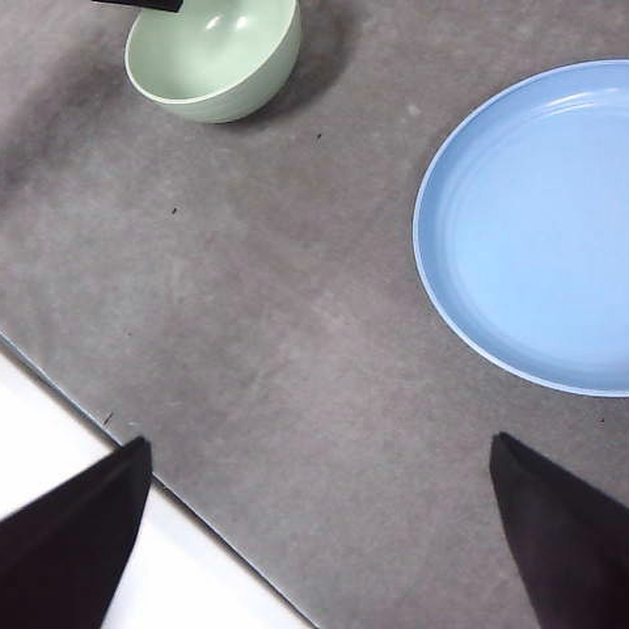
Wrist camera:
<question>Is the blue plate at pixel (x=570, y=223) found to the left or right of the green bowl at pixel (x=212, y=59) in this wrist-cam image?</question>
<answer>right</answer>
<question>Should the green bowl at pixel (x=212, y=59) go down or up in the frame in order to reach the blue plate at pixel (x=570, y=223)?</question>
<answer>down</answer>
